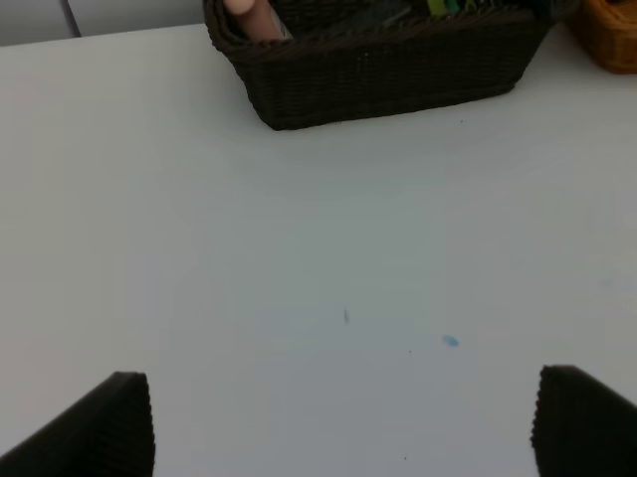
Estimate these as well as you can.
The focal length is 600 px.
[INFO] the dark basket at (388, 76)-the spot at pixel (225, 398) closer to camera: the spot at pixel (225, 398)
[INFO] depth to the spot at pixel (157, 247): 46.8 centimetres
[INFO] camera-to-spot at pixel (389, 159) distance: 51.8 centimetres
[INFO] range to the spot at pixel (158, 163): 52.1 centimetres
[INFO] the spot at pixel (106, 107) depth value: 56.3 centimetres
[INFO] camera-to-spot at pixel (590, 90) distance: 56.1 centimetres
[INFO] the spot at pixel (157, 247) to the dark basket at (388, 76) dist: 23.5 centimetres
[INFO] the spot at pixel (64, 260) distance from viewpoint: 46.3 centimetres
